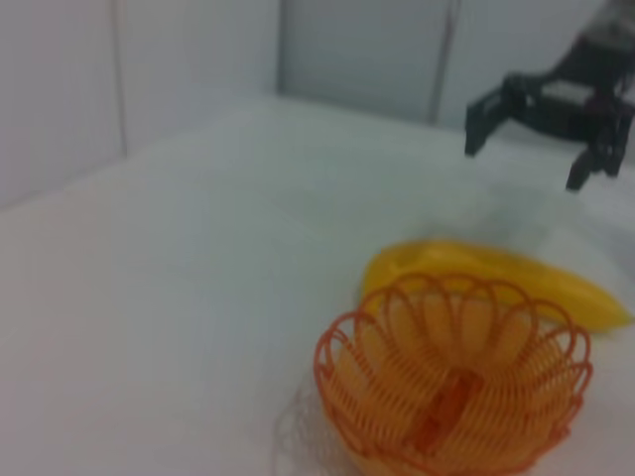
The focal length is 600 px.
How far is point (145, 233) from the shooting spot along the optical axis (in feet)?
1.68

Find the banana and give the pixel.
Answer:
[496,273]

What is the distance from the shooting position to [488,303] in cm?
38.7

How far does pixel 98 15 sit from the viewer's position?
0.57 meters

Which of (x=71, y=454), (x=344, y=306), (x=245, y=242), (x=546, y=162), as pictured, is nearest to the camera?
(x=71, y=454)

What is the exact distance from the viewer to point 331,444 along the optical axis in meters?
0.32

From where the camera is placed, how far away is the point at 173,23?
0.68 meters

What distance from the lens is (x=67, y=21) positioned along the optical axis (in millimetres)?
540

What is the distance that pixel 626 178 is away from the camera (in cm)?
73.8

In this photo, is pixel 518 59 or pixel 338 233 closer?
pixel 338 233

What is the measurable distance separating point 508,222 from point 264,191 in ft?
0.80

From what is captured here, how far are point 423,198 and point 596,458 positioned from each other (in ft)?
1.14

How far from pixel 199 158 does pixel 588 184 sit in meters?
0.45

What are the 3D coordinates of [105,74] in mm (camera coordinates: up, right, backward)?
(164, -202, -600)

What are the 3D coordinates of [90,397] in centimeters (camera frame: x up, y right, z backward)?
(-8.6, -12.0, -33.3)

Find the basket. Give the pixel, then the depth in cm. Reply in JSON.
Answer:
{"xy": [451, 392], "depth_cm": 33.8}

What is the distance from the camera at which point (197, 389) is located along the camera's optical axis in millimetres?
345

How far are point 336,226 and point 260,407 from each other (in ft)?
0.81

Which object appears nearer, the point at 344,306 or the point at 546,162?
the point at 344,306
